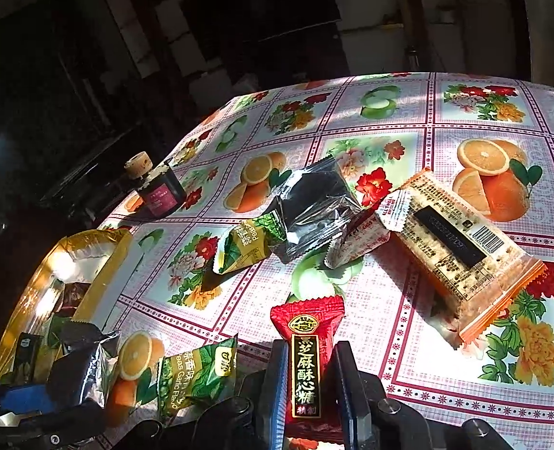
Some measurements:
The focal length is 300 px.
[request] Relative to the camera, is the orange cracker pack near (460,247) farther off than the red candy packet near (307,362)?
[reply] yes
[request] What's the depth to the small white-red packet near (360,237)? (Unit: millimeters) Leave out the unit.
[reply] 189
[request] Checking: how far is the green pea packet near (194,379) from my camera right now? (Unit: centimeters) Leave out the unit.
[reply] 15.5
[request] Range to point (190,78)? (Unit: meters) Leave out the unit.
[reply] 2.604
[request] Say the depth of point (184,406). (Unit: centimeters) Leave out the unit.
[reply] 14.3
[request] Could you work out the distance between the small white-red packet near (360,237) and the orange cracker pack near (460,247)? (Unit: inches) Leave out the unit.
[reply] 2.6
